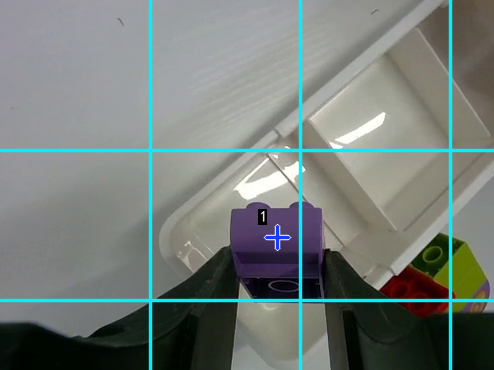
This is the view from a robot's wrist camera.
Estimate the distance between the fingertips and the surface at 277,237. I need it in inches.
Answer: 0.8 in.
